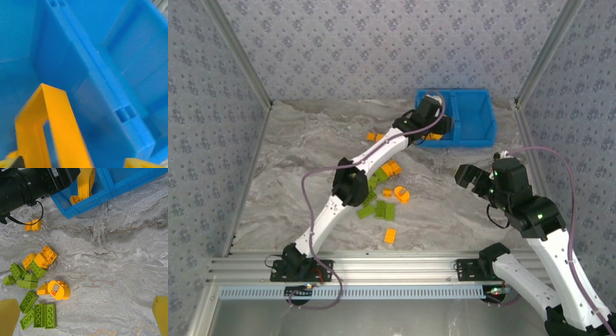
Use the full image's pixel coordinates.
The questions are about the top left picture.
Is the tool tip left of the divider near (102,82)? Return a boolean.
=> true
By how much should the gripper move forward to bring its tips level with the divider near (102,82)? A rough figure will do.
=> 3in
